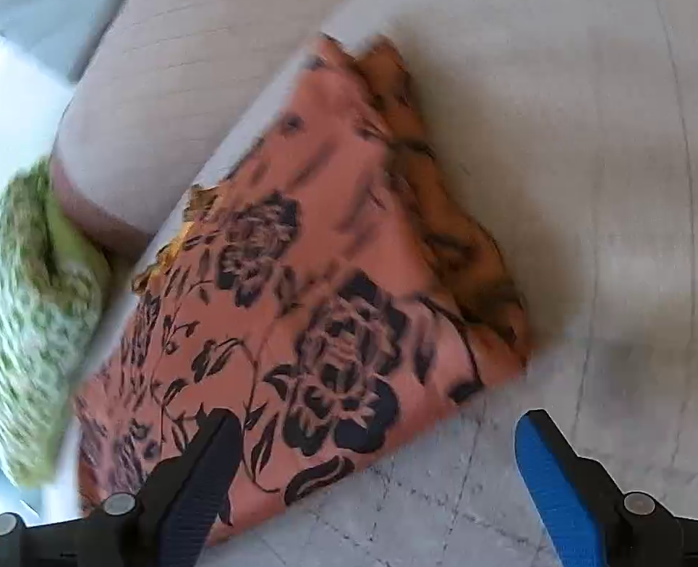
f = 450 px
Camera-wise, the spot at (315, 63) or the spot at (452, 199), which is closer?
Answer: the spot at (452, 199)
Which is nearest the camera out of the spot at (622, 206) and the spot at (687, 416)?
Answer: the spot at (687, 416)
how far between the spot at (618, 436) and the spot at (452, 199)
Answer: 11.0 centimetres
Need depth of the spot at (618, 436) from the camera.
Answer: 10.0 centimetres
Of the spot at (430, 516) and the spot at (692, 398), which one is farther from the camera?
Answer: the spot at (430, 516)
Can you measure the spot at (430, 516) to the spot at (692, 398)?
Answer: 9.0 centimetres
